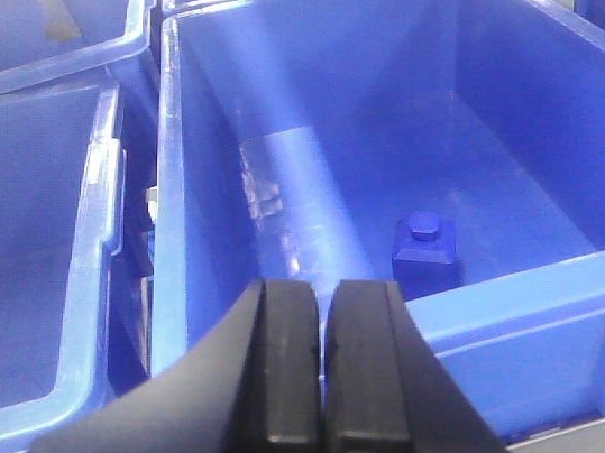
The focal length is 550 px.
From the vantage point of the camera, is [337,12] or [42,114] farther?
[337,12]

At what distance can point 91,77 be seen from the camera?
1.679ft

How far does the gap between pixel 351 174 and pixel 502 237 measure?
17.8cm

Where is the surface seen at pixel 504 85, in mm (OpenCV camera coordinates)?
(208, -145, 565)

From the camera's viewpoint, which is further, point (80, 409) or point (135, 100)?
point (135, 100)

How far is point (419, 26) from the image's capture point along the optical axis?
2.103ft

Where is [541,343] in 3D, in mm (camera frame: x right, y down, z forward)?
(121, 59, 286)

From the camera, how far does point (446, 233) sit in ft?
1.361

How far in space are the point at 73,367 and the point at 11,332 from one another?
295 millimetres

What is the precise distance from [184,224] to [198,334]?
0.240 ft

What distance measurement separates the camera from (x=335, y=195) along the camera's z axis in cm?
58.9

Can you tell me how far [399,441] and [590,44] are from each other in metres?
0.431

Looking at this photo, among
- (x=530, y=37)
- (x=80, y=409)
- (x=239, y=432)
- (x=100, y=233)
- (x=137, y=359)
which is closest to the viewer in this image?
(x=239, y=432)

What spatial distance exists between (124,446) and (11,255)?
1.976 ft

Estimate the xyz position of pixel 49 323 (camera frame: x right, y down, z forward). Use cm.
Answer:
(-23.2, 8.9, 52.3)

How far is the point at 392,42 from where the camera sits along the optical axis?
2.122 feet

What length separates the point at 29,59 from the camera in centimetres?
80.3

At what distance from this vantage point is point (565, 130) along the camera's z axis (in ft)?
1.569

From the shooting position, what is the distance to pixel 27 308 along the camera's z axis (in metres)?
0.540

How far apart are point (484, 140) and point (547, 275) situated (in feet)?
1.247

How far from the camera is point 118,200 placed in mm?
378

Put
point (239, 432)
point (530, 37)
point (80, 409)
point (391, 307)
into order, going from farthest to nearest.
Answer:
point (530, 37) > point (80, 409) > point (391, 307) > point (239, 432)

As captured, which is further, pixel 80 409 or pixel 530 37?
pixel 530 37
